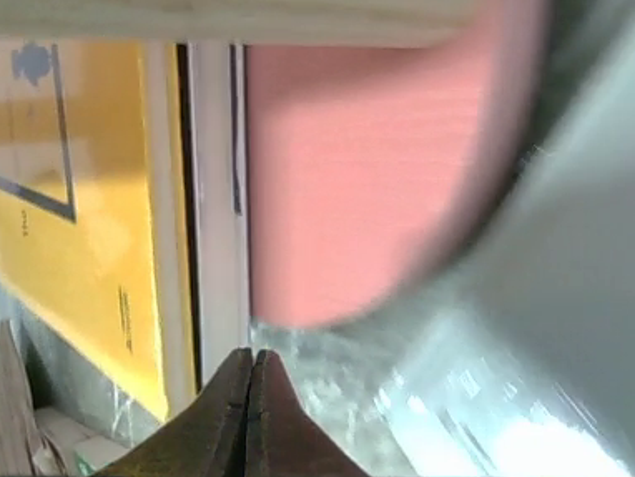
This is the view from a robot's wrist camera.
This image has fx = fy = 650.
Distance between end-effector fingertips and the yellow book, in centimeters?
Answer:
about 9.2 centimetres
